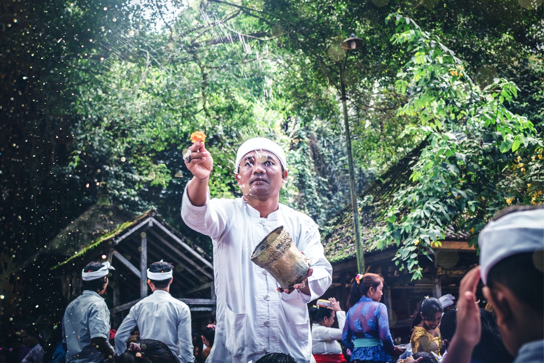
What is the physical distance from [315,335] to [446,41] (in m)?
7.83

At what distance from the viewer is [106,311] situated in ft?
17.0

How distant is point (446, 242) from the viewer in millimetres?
8672

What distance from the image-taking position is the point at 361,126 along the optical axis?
44.9ft

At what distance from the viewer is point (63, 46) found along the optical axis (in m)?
11.0

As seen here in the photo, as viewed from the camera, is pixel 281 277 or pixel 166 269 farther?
pixel 166 269

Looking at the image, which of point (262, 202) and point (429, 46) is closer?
point (262, 202)

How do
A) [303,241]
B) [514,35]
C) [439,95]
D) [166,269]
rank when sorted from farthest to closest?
1. [514,35]
2. [439,95]
3. [166,269]
4. [303,241]

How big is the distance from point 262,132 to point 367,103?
12.5ft

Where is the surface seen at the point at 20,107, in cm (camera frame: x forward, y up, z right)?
(844, 133, -452)

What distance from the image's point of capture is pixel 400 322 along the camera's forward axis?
10102 millimetres

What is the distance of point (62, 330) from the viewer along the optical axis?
206 inches

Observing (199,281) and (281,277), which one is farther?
(199,281)

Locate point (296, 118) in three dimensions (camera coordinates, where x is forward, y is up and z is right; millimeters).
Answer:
(16266, 2176, 845)

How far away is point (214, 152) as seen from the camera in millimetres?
14797

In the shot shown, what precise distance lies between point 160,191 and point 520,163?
478 inches

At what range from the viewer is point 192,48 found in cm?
1386

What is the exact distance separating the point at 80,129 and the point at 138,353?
1115 centimetres

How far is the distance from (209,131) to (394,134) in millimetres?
5456

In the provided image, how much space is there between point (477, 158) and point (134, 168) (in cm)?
1112

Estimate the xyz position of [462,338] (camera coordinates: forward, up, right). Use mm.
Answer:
(1521, -509, 617)

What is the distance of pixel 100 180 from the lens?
14.4 metres

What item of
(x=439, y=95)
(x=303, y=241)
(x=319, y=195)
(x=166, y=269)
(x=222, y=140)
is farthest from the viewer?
(x=319, y=195)
